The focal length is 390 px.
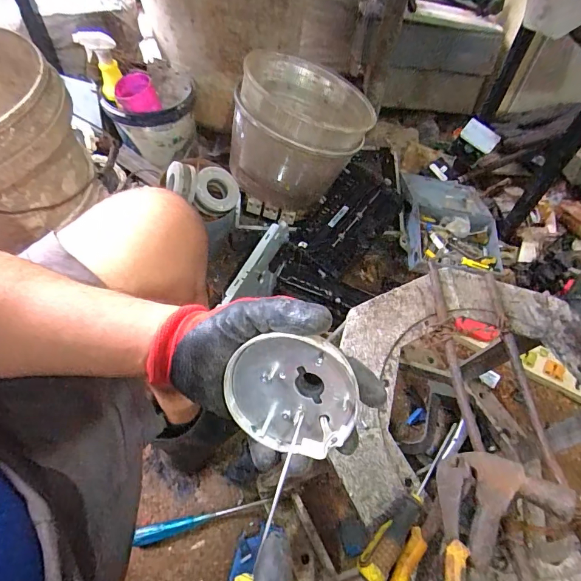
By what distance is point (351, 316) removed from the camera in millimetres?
488

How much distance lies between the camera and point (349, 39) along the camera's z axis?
1.272 metres

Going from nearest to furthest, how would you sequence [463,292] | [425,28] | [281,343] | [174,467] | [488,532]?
[281,343] < [488,532] < [463,292] < [174,467] < [425,28]

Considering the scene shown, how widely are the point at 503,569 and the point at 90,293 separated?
17.34 inches

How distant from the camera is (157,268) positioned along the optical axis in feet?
1.208

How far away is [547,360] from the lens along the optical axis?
31.98 inches

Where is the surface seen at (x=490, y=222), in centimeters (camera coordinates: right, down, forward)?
(48.4, -16.4, 93.9)

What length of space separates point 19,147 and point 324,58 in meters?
1.216

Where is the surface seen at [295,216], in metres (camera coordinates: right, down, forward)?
(0.011, -0.178, 0.933)

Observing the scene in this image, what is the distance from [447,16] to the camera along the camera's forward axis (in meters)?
1.105

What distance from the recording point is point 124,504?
377 millimetres

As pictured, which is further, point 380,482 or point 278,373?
point 380,482

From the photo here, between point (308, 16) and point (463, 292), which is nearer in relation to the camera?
point (463, 292)

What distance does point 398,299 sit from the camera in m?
0.508

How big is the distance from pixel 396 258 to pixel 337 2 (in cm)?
78.0

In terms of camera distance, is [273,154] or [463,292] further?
[273,154]

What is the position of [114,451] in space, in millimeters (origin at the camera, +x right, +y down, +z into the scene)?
(-166, 152, 365)

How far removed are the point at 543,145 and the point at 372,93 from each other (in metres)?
0.533

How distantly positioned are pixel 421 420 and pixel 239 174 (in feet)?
2.146

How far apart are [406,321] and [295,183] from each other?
438mm

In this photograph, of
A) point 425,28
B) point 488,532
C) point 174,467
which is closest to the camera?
point 488,532

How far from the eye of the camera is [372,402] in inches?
10.61

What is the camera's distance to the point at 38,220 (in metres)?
0.480
